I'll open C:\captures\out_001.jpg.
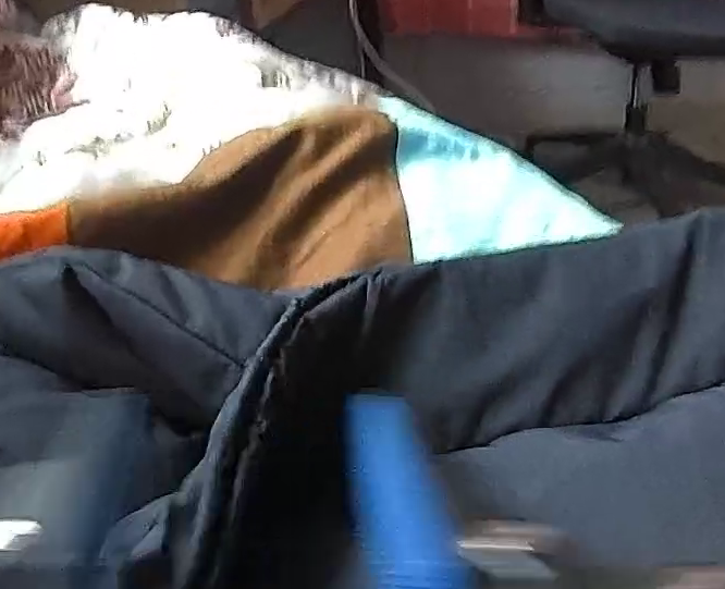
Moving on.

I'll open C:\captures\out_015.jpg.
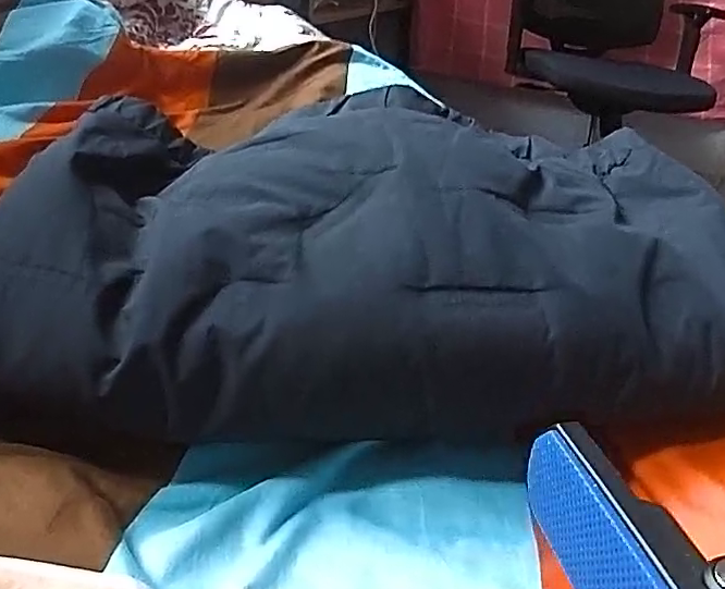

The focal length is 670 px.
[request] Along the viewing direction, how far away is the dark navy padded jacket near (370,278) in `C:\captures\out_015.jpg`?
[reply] 31.6 centimetres.
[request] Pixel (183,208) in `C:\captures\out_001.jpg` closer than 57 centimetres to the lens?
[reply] Yes.
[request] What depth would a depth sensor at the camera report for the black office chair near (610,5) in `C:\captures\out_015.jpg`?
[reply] 165.8 centimetres.
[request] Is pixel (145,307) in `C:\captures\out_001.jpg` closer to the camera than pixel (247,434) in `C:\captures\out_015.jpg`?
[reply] Yes.
